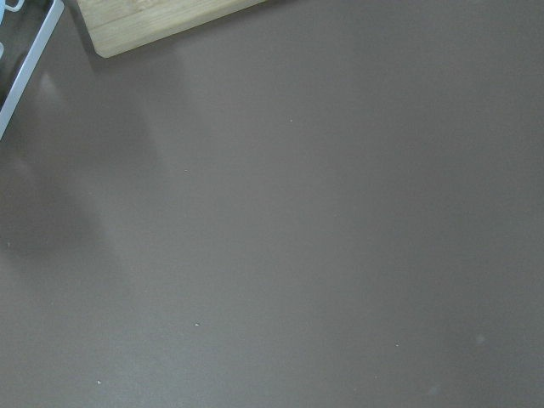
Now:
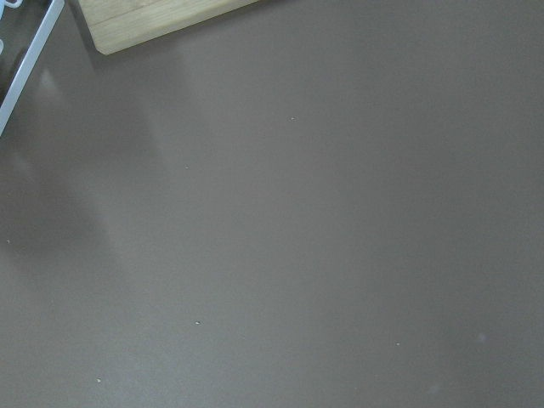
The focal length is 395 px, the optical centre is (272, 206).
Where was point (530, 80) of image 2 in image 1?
[528, 82]
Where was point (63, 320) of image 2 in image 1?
[63, 322]
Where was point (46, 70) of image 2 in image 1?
[46, 74]
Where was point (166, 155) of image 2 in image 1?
[165, 157]
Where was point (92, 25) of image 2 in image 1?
[91, 28]
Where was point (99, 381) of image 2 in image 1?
[99, 383]
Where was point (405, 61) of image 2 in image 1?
[402, 64]
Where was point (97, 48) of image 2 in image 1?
[97, 52]
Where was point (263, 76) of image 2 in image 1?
[261, 78]
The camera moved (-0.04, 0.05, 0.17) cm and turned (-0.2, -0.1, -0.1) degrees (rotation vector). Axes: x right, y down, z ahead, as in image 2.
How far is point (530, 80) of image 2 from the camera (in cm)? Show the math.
Same point in image 1: (528, 82)
Lens distortion: small
Without the rotation = (528, 82) rotated by (0.2, 0.1, 0.1) degrees = (529, 81)
Shift in x = 529 − 530 = -1 px, too small to triangulate
Estimated depth ≈ 34.5 cm
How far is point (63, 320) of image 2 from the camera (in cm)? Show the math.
Same point in image 1: (63, 322)
Lens distortion: small
Without the rotation = (63, 322) rotated by (0.2, 0.1, 0.1) degrees = (64, 320)
Shift in x = 64 − 63 = 1 px, too small to triangulate
Estimated depth ≈ 36.9 cm
